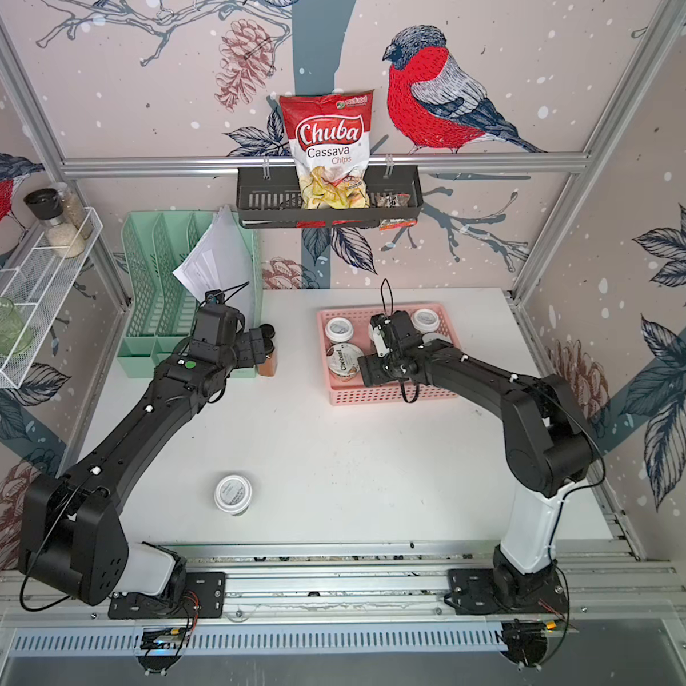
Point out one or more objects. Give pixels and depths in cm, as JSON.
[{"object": "red Chuba cassava chips bag", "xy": [331, 177], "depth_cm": 87.0}]
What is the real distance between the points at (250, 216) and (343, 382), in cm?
45.3
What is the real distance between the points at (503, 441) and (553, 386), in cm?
9.5
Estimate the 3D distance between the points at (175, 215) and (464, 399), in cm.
81.9
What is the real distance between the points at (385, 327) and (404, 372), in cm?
11.0
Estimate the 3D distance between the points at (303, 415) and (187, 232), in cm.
52.4
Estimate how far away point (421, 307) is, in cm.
109.9
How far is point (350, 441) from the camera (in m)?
0.941
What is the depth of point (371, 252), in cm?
119.9
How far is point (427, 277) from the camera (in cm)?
123.7
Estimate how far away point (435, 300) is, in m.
1.234
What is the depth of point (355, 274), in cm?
123.9
